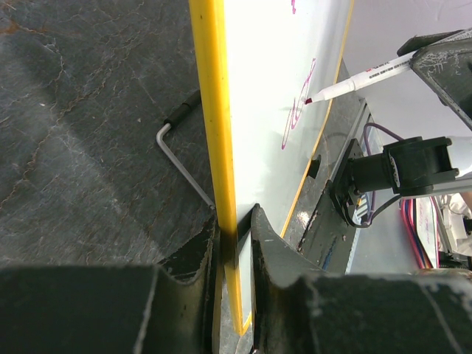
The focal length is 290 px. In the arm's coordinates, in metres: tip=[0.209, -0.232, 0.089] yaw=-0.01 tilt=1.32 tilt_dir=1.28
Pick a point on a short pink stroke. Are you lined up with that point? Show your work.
Short pink stroke: pixel (297, 108)
Where the gripper would land if lowered straight down: (149, 232)
Offset right in the image ≈ 0.035 m
Offset up in the image ≈ 0.070 m
Image right, in the arm's axes = (cos(yaw), sin(yaw)) = (cos(-0.01), sin(-0.01)) = (1.000, -0.010)
Image up, in the arm's axes = (-sin(yaw), cos(yaw)) = (0.010, 1.000)
Move = offset right × image right + offset up × image up = 0.035 × (1.000, -0.010) + 0.070 × (0.010, 1.000) = (0.036, 0.070) m
Target = tip + move = (0.209, -0.232) + (0.036, 0.070) = (0.245, -0.162) m
Length of the move = √(0.036² + 0.070²) = 0.079 m
Lined up (within 0.02 m)? 0.079 ≥ 0.02, so no
